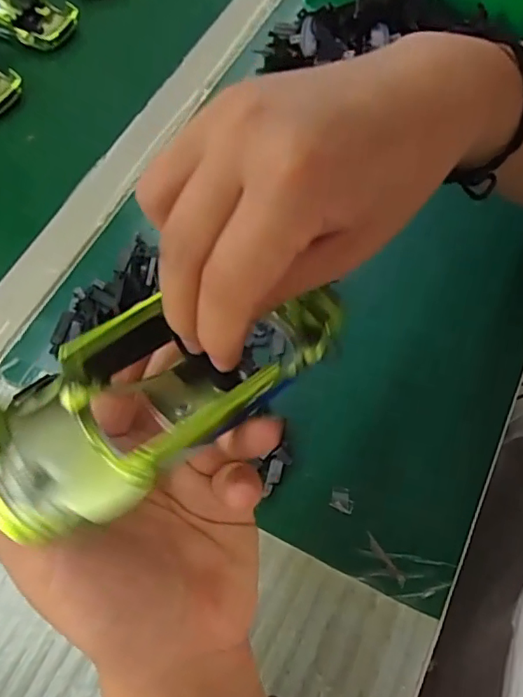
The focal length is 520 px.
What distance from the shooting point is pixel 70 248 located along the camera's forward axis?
37.9 centimetres

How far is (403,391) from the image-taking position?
0.302 meters

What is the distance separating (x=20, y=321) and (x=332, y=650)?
277 mm

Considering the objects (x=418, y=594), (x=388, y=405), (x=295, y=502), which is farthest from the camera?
(x=388, y=405)

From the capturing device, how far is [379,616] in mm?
242

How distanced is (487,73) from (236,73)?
326 millimetres

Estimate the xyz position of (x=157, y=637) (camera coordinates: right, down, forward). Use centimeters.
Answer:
(-3.3, 9.4, 16.6)

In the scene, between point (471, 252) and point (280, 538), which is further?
point (471, 252)

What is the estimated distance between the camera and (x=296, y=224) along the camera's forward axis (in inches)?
5.82

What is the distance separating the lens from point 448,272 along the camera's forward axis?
30.7 cm

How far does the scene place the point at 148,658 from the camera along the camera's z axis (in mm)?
163

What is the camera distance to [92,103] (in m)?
0.597

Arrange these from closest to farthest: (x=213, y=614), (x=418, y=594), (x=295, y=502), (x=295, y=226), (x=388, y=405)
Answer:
(x=295, y=226)
(x=213, y=614)
(x=418, y=594)
(x=295, y=502)
(x=388, y=405)

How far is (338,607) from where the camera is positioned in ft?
0.810

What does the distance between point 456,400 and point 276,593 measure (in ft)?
0.490

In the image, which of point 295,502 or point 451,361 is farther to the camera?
point 451,361

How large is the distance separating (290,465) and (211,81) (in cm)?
33.5

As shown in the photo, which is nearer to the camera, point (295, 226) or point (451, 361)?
point (295, 226)

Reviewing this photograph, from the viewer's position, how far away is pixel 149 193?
0.174 meters

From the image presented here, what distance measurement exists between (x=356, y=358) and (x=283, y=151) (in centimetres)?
18.2

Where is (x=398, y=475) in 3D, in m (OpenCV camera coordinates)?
(0.076, 0.071, 0.279)

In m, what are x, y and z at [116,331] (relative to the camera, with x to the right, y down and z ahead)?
(-0.050, -0.005, 0.185)
